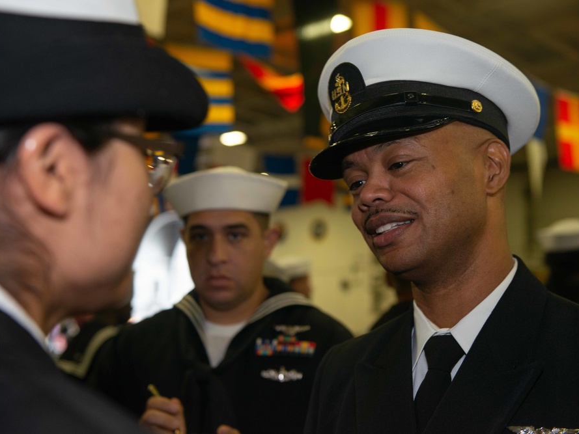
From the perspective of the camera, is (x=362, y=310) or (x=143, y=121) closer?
(x=143, y=121)

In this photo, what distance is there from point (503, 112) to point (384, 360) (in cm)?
76

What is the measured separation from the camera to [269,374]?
2.44 m

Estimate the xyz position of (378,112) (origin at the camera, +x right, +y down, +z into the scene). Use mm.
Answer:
(228, -270, 1466)

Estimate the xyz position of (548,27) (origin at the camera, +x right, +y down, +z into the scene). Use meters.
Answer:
(3.04, -2.23, 6.68)

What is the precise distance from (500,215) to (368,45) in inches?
22.9

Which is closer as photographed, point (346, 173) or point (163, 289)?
point (346, 173)

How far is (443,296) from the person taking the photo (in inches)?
58.8

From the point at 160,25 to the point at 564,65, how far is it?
691 cm

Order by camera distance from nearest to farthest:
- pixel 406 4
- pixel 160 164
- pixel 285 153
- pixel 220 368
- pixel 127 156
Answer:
pixel 127 156, pixel 160 164, pixel 220 368, pixel 406 4, pixel 285 153

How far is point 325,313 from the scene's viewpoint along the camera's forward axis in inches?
107

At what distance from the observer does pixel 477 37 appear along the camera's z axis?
275 inches

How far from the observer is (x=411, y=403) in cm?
142

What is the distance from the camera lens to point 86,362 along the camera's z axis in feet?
12.4

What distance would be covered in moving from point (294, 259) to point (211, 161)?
202cm

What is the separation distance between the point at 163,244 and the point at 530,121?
3181 mm

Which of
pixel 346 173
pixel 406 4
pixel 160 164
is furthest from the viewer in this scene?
pixel 406 4

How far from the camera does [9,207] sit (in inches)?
29.5

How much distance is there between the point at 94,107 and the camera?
29.8 inches

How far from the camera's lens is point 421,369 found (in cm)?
152

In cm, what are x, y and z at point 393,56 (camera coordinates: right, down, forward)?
(28, -42, 151)

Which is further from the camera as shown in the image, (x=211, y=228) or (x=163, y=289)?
(x=163, y=289)

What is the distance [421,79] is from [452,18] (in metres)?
5.52
